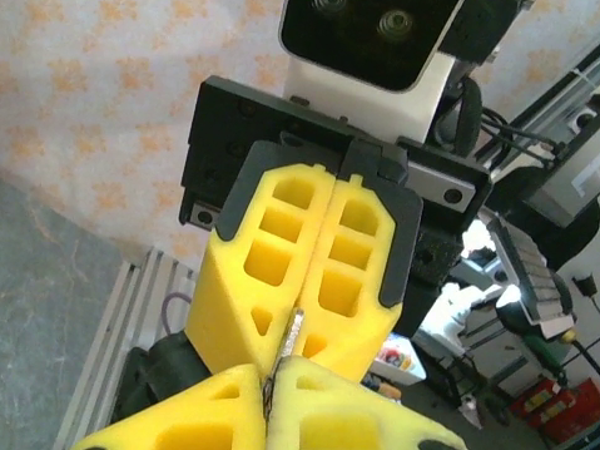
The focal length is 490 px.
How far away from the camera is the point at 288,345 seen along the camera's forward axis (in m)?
0.106

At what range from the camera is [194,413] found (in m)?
0.072

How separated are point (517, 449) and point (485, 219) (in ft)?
11.825

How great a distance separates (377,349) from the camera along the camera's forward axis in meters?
0.121

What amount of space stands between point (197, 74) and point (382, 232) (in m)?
0.592

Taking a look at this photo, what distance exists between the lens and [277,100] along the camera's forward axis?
15.8 cm

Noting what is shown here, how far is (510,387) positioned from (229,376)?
14.043 ft

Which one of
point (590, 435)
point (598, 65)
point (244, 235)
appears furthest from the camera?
point (590, 435)

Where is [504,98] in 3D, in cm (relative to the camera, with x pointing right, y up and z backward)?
(29.0, 18.1, -71.1)

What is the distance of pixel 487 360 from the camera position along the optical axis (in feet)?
11.721

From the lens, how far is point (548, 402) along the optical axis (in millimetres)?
4018

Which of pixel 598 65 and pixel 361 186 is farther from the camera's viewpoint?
pixel 598 65

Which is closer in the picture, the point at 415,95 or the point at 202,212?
the point at 415,95

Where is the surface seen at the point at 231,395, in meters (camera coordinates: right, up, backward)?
(-0.011, -0.027, -0.080)

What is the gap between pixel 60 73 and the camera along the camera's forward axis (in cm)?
64.2

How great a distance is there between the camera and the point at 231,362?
113 mm

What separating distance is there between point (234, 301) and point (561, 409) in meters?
4.689

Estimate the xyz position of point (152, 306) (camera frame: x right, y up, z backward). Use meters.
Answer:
(-0.212, -0.116, -0.698)

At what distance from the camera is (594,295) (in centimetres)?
339.1

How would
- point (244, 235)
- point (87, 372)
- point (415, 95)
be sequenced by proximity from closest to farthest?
point (244, 235) → point (415, 95) → point (87, 372)

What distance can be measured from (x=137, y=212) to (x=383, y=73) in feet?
2.242

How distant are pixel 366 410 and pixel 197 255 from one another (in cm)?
76.2

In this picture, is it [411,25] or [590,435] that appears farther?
[590,435]
